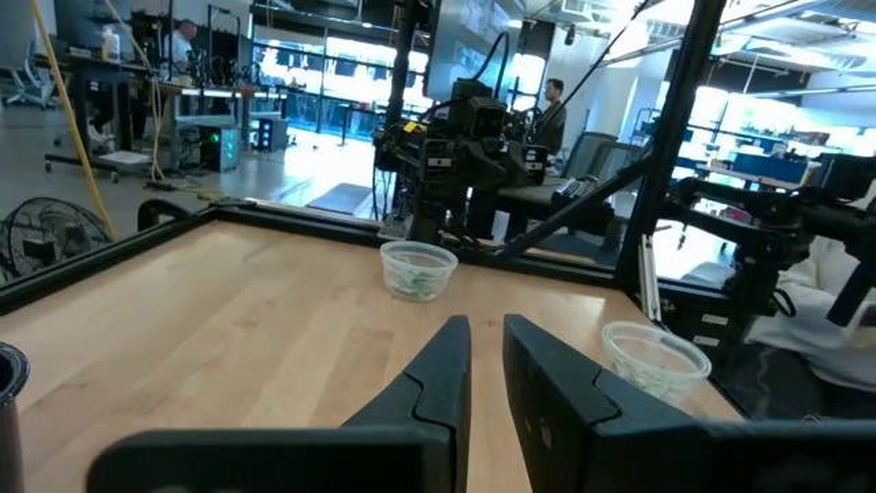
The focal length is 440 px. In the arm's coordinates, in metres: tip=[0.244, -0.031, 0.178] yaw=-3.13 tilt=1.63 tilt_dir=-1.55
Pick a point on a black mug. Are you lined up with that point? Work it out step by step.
Black mug: pixel (14, 362)
Spot straight below the gripper: below the image
Error right in the image ≈ -0.211 m
Error up in the image ≈ 0.097 m
Image right, in the arm's axes = (cos(yaw), sin(yaw)) = (cos(-3.13), sin(-3.13)) = (-1.000, -0.012)
Image up, in the arm's axes = (-sin(yaw), cos(yaw)) = (0.012, -1.000)
Move = error right · image right + error up · image up = -0.211 · (-1.000, -0.012) + 0.097 · (0.012, -1.000) = (0.212, -0.094) m
Goal = tip + move = (0.244, -0.031) + (0.212, -0.094) = (0.456, -0.125) m
Distance to move = √(0.212² + (-0.094)²) = 0.232 m
Lined up (within 0.02 m)? 0.232 ≥ 0.02, so no
